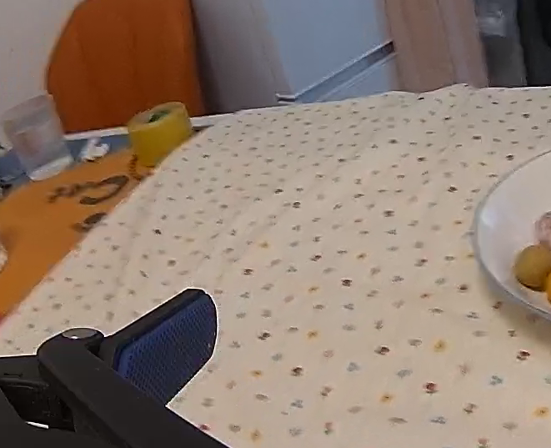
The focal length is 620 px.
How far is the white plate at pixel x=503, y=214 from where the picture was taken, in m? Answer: 0.403m
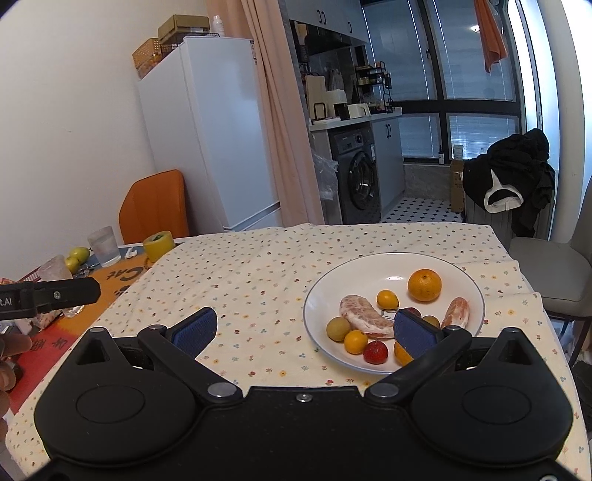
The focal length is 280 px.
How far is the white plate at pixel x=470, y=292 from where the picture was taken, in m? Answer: 0.277m
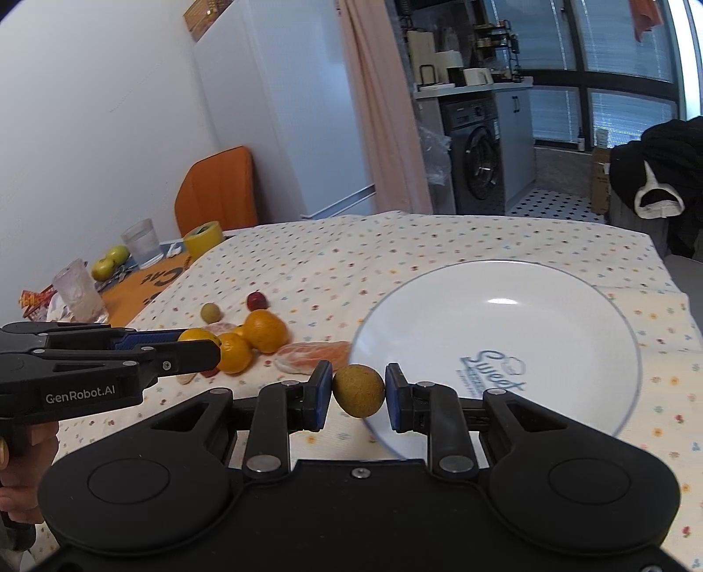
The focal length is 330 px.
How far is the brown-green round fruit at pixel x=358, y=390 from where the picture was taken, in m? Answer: 0.123m
